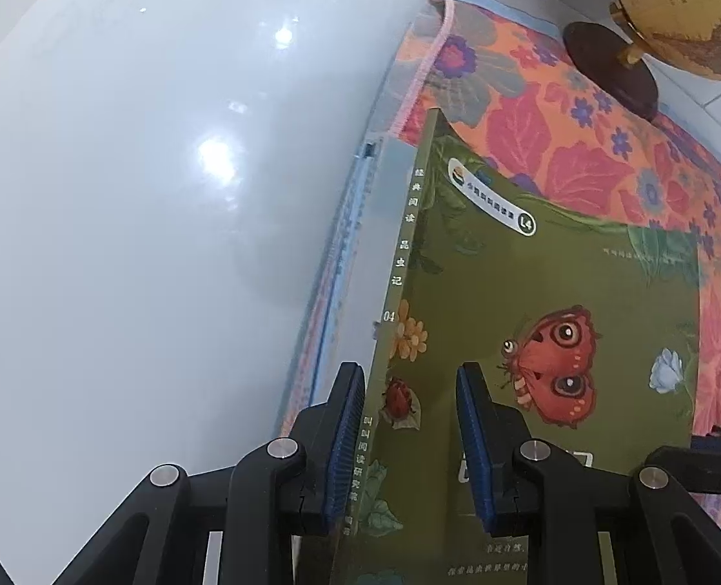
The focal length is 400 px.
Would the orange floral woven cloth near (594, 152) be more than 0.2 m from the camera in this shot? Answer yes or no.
yes
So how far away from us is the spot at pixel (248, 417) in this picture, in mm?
around 183 mm
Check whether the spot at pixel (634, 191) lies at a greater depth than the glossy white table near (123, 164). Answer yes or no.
yes
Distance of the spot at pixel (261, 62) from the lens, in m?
around 0.226 m
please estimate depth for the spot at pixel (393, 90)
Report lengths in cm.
around 23.3 cm
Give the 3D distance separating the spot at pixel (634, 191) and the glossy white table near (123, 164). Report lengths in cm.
around 37.5 cm
